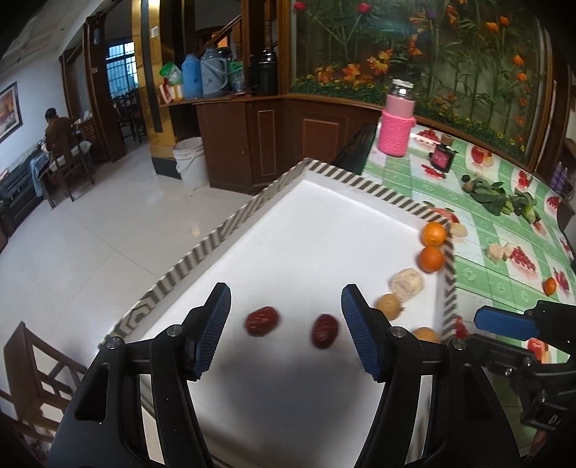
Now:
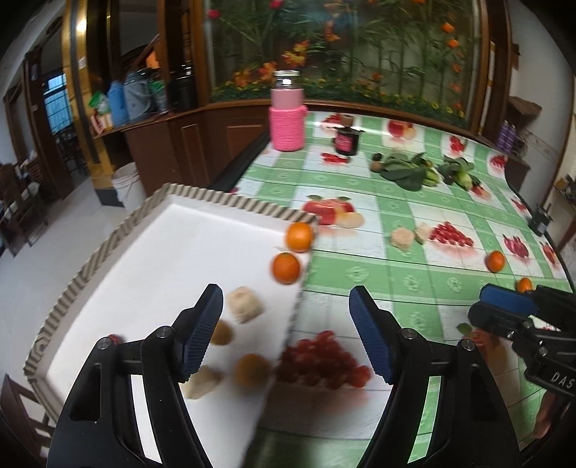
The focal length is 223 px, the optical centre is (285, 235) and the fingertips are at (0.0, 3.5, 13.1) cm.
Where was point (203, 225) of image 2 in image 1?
[345, 207]
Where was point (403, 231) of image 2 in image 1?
[497, 246]
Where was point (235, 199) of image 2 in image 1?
[381, 189]
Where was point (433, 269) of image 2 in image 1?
[513, 282]
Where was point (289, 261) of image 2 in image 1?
[437, 253]
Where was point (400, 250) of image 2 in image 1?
[493, 262]
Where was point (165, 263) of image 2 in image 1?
[315, 237]
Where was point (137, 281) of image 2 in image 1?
[286, 250]
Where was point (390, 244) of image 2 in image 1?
[486, 256]
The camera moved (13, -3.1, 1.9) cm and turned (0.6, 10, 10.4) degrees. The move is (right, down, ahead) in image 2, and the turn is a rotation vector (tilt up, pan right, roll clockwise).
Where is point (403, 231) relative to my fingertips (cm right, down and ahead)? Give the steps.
Match in image 1: (497, 246)
Lens distortion: too large to triangulate
Depth by eye ≈ 26.1 cm
Right of the camera ≈ 15.4 cm
Down from the camera ≈ -0.5 cm
From the fingertips = (right, down, depth) − fingertips = (15.4, -0.5, 26.1) − (0.0, 3.5, 13.1) = (15.4, -4.0, 13.0) cm
Between the fingers? no
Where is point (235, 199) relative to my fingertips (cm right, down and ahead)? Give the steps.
Match in image 1: (381, 189)
Lens distortion: too large to triangulate
Depth by eye ≈ 27.4 cm
Right of the camera ≈ -6.3 cm
Down from the camera ≈ -4.6 cm
From the fingertips = (right, down, depth) − fingertips = (-6.3, -4.6, 27.4) − (0.0, 3.5, 13.1) = (-6.3, -8.1, 14.3) cm
Between the fingers? no
